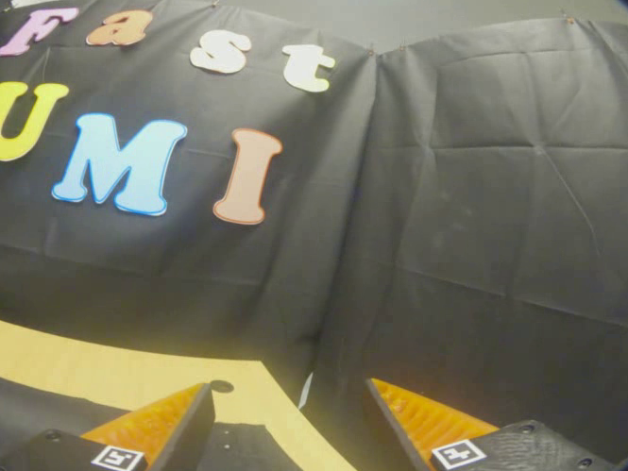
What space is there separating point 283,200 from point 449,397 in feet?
2.598

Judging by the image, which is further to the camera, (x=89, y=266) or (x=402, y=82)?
(x=402, y=82)

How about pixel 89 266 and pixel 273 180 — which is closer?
pixel 89 266

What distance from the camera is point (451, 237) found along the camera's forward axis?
70.7 cm

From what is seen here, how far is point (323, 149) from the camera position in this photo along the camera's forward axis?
101.3 cm

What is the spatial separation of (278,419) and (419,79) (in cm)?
120.6

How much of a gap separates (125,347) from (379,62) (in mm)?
1508

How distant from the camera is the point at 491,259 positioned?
0.601m

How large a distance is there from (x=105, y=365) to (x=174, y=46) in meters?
1.073

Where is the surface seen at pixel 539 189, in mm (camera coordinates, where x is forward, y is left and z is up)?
(532, -505, 122)

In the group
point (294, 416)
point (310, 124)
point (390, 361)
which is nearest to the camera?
point (294, 416)

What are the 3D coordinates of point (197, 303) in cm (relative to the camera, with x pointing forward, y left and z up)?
(78.8, 32.4, -21.6)

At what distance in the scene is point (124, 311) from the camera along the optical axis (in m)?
0.668

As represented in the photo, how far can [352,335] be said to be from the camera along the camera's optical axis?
884 millimetres

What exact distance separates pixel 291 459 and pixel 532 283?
23.20 inches

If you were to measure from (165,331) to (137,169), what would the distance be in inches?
20.11

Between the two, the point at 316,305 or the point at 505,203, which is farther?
the point at 316,305

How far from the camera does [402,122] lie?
3.076ft

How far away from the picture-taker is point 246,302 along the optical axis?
2.874 feet

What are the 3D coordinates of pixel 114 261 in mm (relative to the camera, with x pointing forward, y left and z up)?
(662, 513, -74)

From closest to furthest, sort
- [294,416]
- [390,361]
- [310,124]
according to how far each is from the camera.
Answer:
[294,416], [390,361], [310,124]

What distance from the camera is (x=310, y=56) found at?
950mm

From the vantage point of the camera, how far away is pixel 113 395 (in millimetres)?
403
